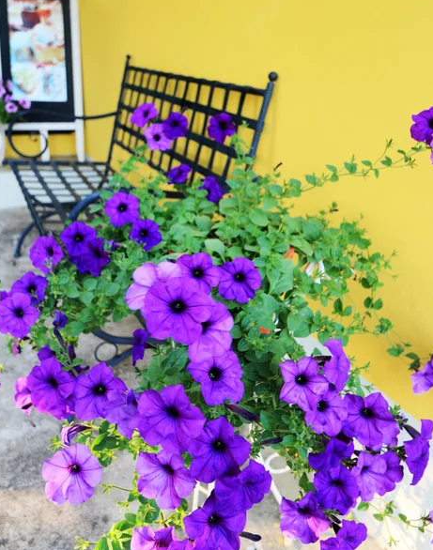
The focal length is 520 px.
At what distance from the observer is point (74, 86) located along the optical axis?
4081 mm

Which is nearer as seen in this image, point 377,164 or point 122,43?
point 377,164

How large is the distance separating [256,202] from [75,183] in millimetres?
1538

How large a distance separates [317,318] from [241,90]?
1.13m

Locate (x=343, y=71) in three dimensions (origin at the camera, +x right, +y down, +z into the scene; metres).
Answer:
(0.37, -0.60, 1.53)

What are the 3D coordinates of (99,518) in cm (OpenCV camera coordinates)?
(-34, 71, 151)

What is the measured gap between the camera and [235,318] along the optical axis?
3.68 ft

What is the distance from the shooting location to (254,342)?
1.03 metres

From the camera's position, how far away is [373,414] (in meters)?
0.97

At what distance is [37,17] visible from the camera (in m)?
3.84

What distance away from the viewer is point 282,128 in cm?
184

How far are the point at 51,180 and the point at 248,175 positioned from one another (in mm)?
1602

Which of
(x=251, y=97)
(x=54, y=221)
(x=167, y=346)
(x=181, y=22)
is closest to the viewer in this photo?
(x=167, y=346)

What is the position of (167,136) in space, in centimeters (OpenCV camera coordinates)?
(-18, -51, 192)

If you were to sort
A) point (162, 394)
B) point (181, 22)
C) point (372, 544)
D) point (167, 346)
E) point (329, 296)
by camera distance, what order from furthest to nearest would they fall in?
point (181, 22), point (372, 544), point (329, 296), point (167, 346), point (162, 394)

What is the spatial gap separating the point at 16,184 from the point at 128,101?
1.21 metres

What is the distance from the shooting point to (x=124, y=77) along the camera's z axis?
3102 mm

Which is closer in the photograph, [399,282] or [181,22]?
[399,282]

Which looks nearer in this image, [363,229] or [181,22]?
[363,229]

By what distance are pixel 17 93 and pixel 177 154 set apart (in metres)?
2.10

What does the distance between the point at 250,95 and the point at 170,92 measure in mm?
791

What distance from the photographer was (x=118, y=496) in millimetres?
1594

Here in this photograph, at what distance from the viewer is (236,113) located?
6.86 ft
